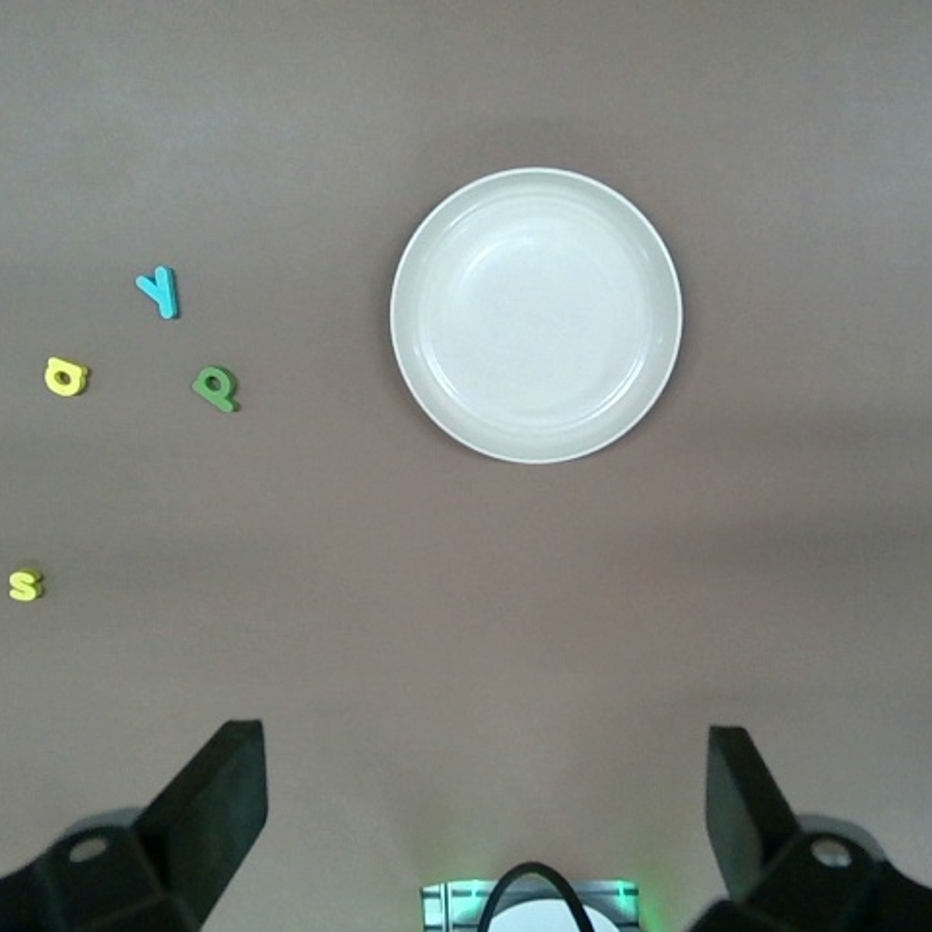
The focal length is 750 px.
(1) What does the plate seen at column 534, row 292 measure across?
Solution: The width of the plate seen at column 534, row 292 is 19.7 centimetres.
